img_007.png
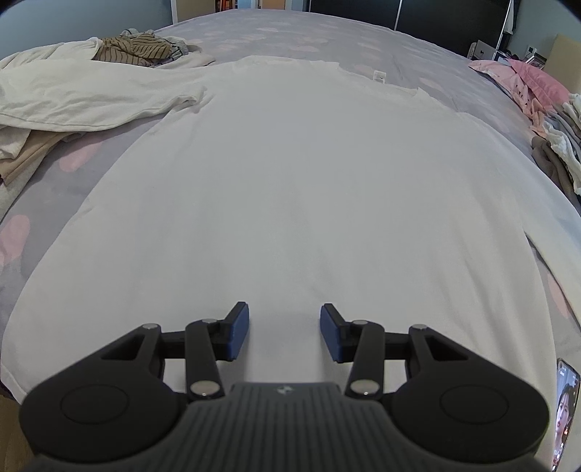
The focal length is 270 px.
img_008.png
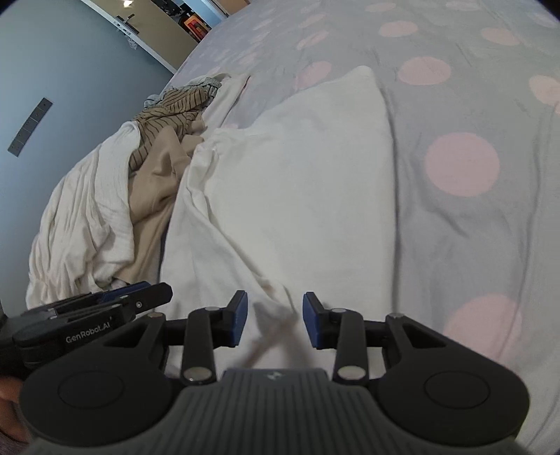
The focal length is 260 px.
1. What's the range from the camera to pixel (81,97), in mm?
About 1179 mm
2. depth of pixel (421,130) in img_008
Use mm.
About 211 mm
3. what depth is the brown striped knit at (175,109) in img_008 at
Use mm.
About 457 mm
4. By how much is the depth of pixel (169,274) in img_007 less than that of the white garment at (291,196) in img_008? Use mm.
54 mm
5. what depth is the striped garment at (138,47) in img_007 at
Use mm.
About 372 mm
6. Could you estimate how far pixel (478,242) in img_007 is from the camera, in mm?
About 218 mm
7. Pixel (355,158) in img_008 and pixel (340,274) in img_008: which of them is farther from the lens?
Pixel (355,158) in img_008
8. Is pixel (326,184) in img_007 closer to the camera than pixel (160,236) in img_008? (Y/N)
Y
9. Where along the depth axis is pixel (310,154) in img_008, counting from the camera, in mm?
About 244 mm
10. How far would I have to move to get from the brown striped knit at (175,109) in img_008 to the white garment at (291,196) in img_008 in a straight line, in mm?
About 379 mm
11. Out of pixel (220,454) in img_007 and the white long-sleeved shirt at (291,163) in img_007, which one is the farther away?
The white long-sleeved shirt at (291,163) in img_007
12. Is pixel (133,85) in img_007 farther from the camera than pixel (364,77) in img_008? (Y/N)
Y
